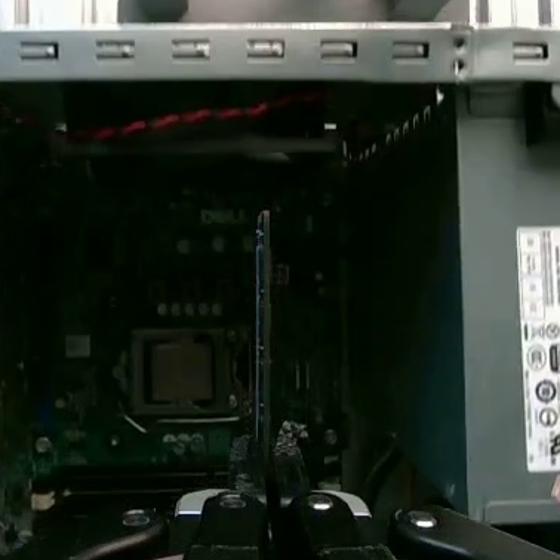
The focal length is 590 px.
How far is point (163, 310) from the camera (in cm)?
32.0
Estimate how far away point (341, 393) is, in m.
0.33
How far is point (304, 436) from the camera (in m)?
0.33
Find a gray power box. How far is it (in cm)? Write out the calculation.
Pixel: (556, 314)
Opposite edges: (521, 98), (532, 522)
Span in the image = √((532 - 521)² + (522 - 98)²) = 424 px
Real span ≈ 13.5 cm
Distance = focal length · real span / span in the image = 590 · 13.5 / 424 = 18.8 cm
